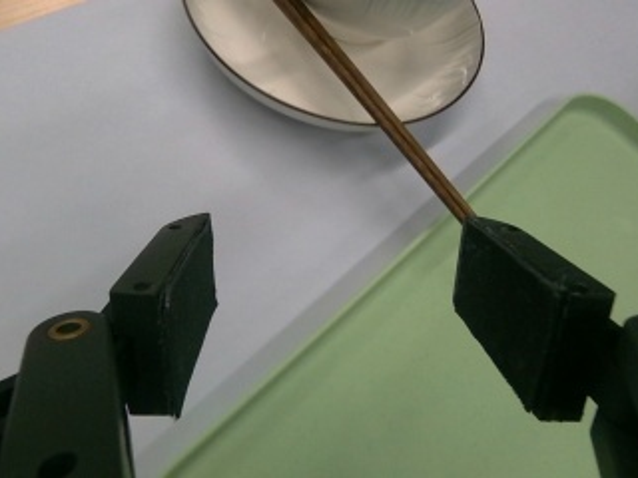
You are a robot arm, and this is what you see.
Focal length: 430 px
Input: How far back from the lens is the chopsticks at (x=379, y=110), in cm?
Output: I'd say 21.9 cm.
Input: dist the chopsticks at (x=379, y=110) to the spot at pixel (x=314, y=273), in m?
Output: Around 0.088 m.
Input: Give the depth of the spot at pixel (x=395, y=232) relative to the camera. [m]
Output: It's about 0.237 m away.
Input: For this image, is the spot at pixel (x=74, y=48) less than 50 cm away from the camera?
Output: yes
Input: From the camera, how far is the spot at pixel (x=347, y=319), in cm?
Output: 20.5 cm or so.
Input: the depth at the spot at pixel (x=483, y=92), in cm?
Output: The camera is 29.8 cm from the spot at pixel (x=483, y=92).
